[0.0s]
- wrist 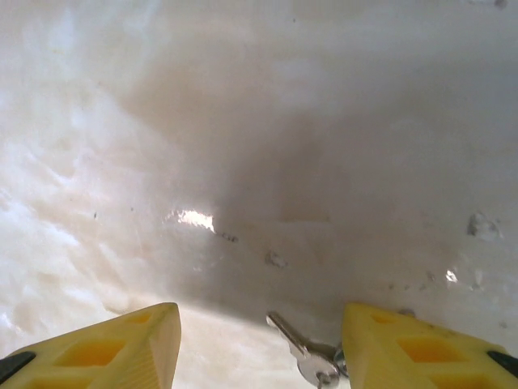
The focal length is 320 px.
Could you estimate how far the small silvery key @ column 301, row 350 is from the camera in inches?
about 4.0in
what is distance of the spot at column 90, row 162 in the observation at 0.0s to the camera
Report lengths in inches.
about 4.2in
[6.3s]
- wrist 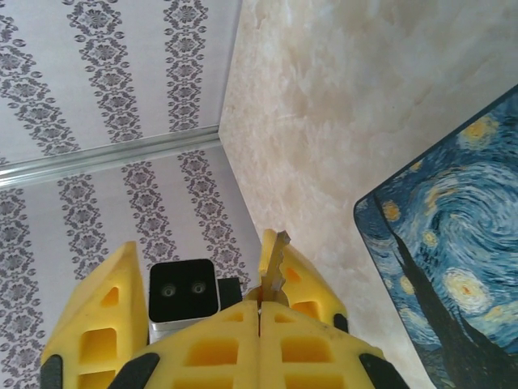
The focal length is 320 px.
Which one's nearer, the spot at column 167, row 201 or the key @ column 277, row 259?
the key @ column 277, row 259
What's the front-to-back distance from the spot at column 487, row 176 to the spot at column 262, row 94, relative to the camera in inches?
about 14.1in
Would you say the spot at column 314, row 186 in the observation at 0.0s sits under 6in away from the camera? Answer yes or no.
yes
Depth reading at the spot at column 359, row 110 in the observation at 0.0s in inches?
about 3.1in
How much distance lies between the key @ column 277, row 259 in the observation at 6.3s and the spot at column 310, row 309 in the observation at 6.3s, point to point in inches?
about 1.0in
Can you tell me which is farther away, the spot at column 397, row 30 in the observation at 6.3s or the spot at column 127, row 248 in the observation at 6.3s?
the spot at column 397, row 30 in the observation at 6.3s
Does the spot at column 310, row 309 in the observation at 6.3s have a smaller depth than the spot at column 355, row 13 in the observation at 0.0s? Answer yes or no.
no
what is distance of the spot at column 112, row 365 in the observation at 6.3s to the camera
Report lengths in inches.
about 3.8in
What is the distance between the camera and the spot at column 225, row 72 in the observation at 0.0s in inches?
about 3.4in
